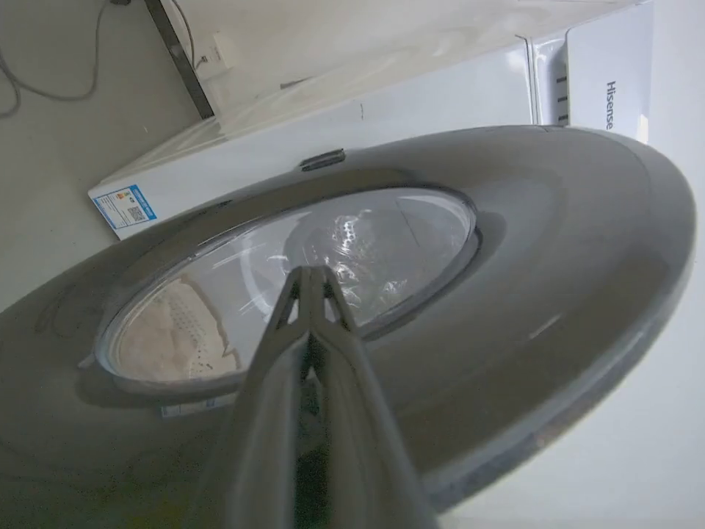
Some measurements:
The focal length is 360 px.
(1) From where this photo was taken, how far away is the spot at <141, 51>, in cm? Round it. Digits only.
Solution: 78
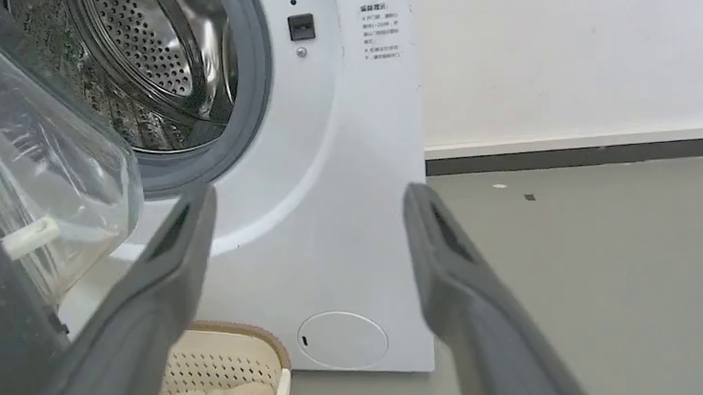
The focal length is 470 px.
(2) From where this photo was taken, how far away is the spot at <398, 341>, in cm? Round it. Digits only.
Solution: 60
